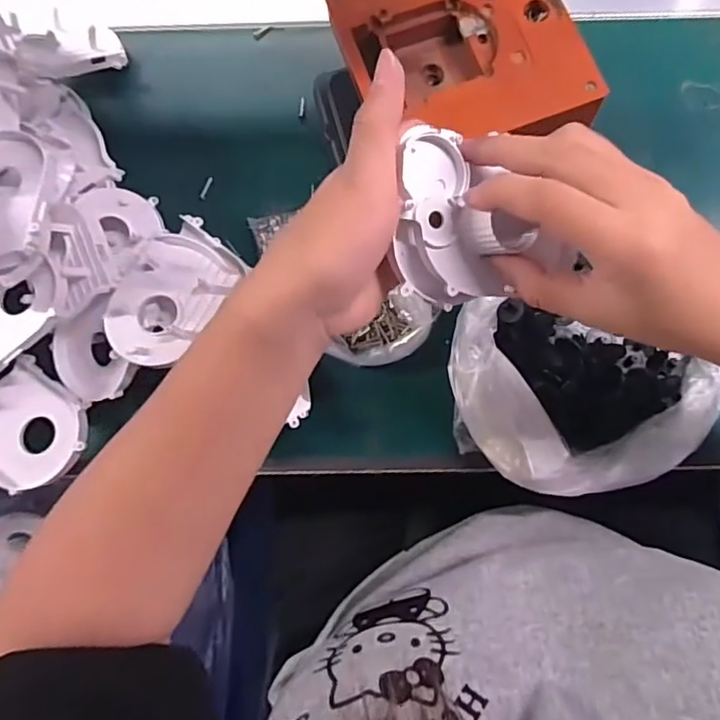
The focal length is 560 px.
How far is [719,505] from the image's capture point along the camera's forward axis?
494mm

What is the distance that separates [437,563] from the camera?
369 mm

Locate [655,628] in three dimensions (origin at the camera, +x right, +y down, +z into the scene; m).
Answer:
(0.135, 0.119, 0.256)

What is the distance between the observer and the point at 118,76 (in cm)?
45.7

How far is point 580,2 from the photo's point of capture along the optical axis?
1.402 ft

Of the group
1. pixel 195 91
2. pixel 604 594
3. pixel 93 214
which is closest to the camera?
pixel 604 594

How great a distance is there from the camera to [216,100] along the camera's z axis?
47.5cm

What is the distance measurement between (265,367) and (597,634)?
20.0cm

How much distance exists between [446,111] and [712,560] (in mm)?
458

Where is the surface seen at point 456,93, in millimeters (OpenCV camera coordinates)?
(64, -176, 337)

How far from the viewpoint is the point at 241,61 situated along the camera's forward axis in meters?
0.48

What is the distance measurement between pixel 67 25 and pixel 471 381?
1.360 ft

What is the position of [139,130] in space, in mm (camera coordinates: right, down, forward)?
(-176, -189, 455)

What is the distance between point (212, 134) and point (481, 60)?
0.775ft

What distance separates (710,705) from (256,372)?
8.59 inches

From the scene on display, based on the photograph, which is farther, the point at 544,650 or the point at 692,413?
the point at 692,413

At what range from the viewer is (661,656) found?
0.803 feet

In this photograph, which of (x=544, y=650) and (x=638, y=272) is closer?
(x=638, y=272)

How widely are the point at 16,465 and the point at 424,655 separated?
0.29 m

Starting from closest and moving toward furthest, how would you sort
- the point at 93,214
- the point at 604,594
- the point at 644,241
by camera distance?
the point at 644,241 → the point at 604,594 → the point at 93,214

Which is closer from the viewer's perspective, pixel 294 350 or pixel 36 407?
pixel 294 350

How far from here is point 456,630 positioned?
0.941 ft

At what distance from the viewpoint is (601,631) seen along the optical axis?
0.27 meters
